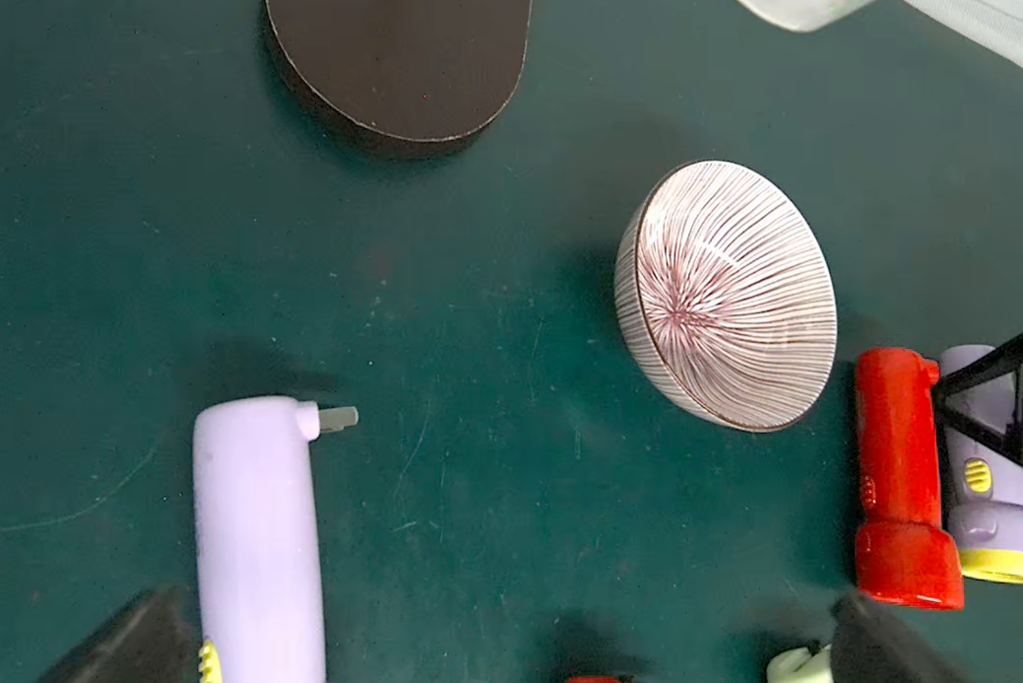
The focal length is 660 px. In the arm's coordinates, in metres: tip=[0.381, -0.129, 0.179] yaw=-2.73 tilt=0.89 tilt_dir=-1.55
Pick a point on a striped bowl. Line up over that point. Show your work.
Striped bowl: at (726, 292)
Where the gripper would land: (326, 567)
Offset right in the picture ≈ 0.189 m
Offset up in the picture ≈ 0.112 m
Picture right, in the arm's axes = (cos(yaw), sin(yaw)) = (cos(-2.73), sin(-2.73)) = (-0.916, -0.400)
Picture up, in the arm's axes = (-sin(yaw), cos(yaw)) = (0.400, -0.916)
Move = offset right * picture right + offset up * picture up = 0.189 * (-0.916, -0.400) + 0.112 * (0.400, -0.916) = (-0.128, -0.178) m
Goal = tip + move = (0.381, -0.129) + (-0.128, -0.178) = (0.253, -0.307) m
Distance to move = sqrt((-0.128)^2 + (-0.178)^2) = 0.219 m
Lined up already (within 0.02 m)? 0.219 >= 0.02, so no
